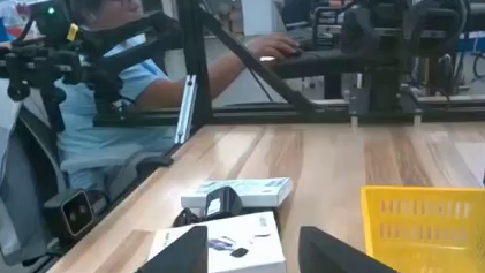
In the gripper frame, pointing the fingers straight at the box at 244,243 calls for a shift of 1.1 cm right and 11.2 cm down.
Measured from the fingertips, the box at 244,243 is 21.8 cm away.
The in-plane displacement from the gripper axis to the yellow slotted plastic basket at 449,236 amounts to 20.9 cm right and 12.2 cm down.
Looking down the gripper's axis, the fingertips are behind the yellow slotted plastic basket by 21.7 cm.
